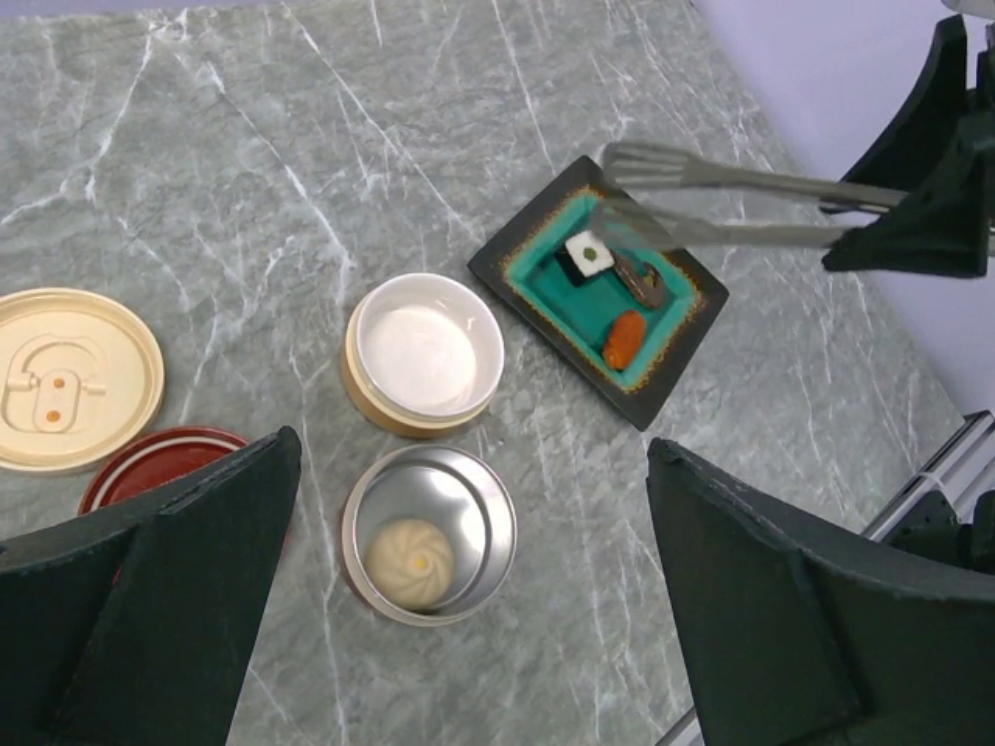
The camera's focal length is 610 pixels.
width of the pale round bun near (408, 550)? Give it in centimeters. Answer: About 5 cm.
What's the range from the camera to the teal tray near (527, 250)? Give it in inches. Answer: 21 in or so.
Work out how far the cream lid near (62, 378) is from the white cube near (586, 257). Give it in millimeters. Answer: About 406 mm apart.
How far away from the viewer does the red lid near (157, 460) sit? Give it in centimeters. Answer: 38 cm or so.
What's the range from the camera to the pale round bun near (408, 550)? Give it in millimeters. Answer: 386 mm or so.
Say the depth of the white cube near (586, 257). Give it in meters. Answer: Looks like 0.55 m.
